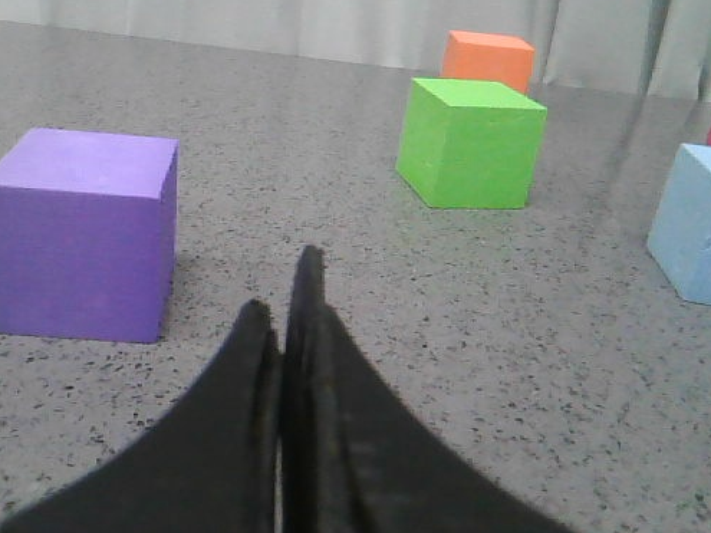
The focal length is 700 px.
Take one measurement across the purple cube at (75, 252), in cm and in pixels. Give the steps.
Actual size ≈ 8.1 cm
Endpoints: (70, 336), (83, 132)
Size in pixels = √((83 − 70)² + (336 − 132)²) = 204 px
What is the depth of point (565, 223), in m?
0.41
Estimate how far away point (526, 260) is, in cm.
35.8
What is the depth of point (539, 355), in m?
0.28
